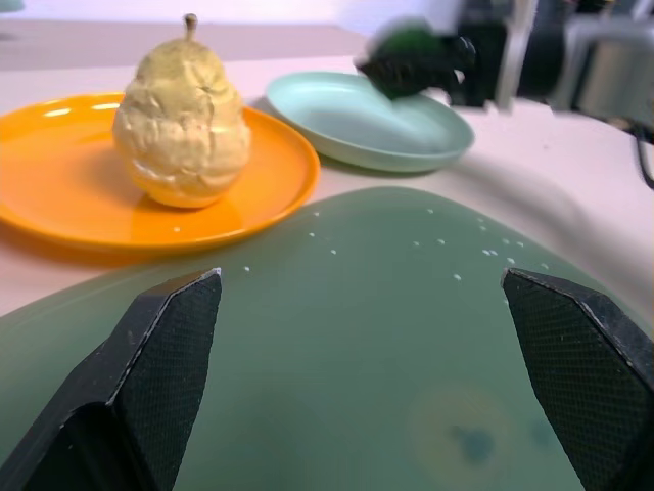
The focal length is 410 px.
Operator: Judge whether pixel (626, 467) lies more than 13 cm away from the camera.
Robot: Nope.
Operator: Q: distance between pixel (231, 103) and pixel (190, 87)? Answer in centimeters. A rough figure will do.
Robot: I get 2 cm.
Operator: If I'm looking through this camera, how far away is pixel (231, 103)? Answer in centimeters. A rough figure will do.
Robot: About 21 cm.
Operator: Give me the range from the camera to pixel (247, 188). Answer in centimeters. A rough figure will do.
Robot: Somewhere near 26 cm.
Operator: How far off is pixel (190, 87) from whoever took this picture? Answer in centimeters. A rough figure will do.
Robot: Close to 19 cm.
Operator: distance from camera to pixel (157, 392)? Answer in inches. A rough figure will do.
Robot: The depth is 3 in.
